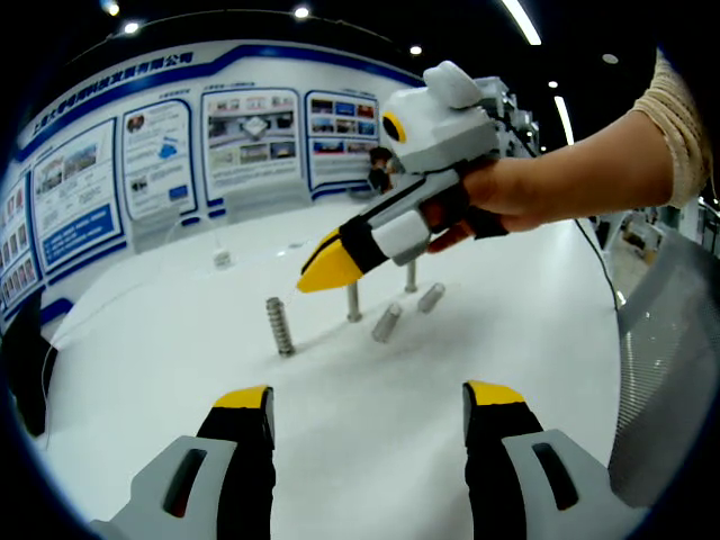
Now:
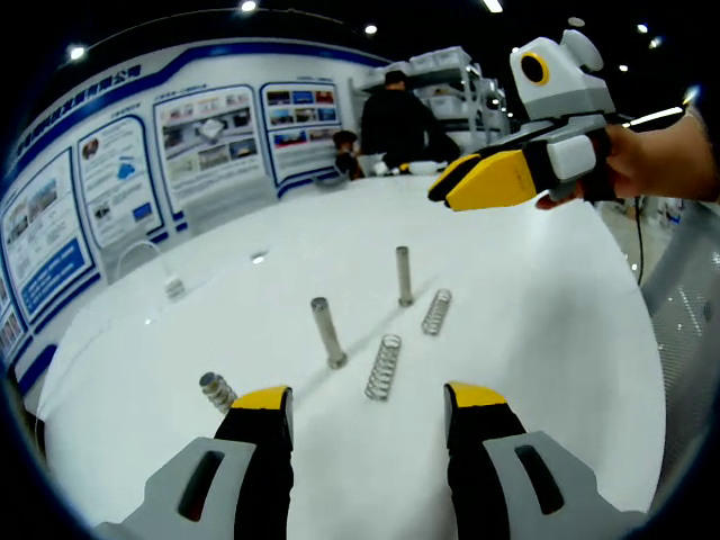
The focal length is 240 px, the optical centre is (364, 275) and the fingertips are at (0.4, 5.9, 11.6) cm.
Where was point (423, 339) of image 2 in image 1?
[417, 313]
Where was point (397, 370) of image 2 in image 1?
[396, 328]
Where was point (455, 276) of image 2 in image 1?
[451, 278]
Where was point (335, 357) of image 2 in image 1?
[354, 314]
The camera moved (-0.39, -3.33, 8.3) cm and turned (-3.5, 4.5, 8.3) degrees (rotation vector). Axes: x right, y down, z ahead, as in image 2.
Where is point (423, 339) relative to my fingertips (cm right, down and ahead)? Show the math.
Match in image 1: (417, 313)
Lens distortion: small
Corrected for the turn = (417, 313) rotated by (3.5, -4.5, -8.3) degrees = (401, 291)
Shift in y = 291 − 339 = -48 px
Pixels from centre = 291 − 275 = 16 px
Depth = (focal length × move down − pixels from centre × move ahead) / shift = (240 × (-3.33) − 16 × 8.3) / (-48) = (-799.2 − 132.8) / (-48) = -932 / (-48) = 19.4 cm
Right of the camera ≈ 5.0 cm
Down from the camera ≈ 5.4 cm
From the fingertips = (right, down, depth) − fingertips = (5.0, 5.4, 19.4) − (0.4, 5.9, 11.6) = (4.6, -0.5, 7.8) cm
Is that point where the fingertips would close? no
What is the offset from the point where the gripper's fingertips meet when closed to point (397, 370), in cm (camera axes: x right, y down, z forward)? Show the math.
Match in image 1: (396, 328)
Lens distortion: too large to triangulate
Estimated depth ≈ 16.2 cm
Right of the camera ≈ 2.4 cm
Down from the camera ≈ 6.8 cm
From the fingertips = (right, down, depth) − fingertips = (2.4, 6.8, 16.2) − (0.4, 5.9, 11.6) = (2.0, 0.9, 4.6) cm
Is that point where the fingertips would close? no
